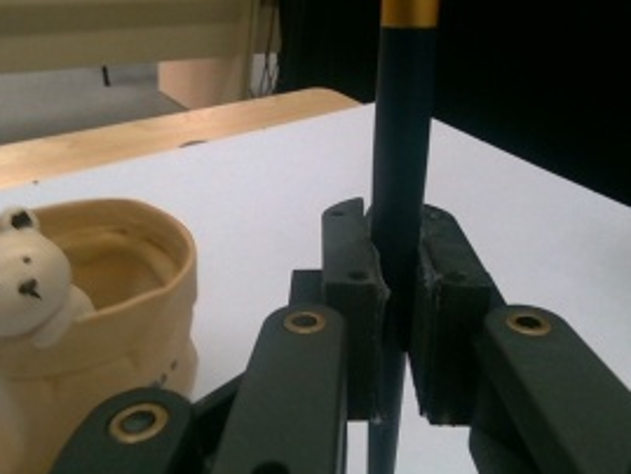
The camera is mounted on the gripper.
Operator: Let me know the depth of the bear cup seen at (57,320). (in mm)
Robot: 142 millimetres
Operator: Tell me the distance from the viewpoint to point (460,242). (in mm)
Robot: 91 millimetres
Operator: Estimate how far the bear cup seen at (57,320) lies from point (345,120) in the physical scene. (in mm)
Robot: 416 millimetres
